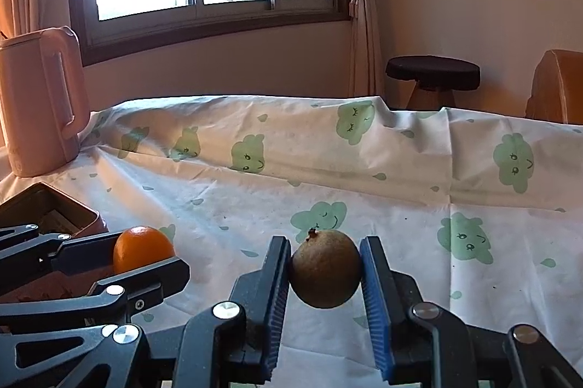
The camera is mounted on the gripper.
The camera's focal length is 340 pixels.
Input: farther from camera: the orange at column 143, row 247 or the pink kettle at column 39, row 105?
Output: The pink kettle
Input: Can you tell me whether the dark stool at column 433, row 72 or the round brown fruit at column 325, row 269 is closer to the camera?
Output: The round brown fruit
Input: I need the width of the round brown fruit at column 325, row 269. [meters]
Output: 0.024 meters
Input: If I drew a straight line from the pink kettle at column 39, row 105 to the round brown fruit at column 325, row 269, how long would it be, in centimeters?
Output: 49.7 centimeters
